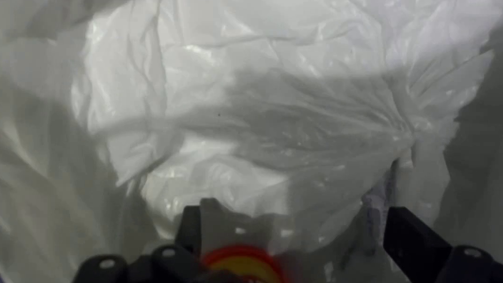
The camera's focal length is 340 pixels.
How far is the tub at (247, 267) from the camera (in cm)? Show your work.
Actual size ≈ 4.1 cm
Edges: (214, 249), (286, 281)
Size in the image = sqrt((286 - 214)^2 + (281 - 249)^2) = 79 px
Depth = focal length * actual size / size in the image = 340 * 4.1 / 79 = 17.6 cm
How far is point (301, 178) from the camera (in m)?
0.17
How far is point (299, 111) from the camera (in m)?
0.16
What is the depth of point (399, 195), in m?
0.17
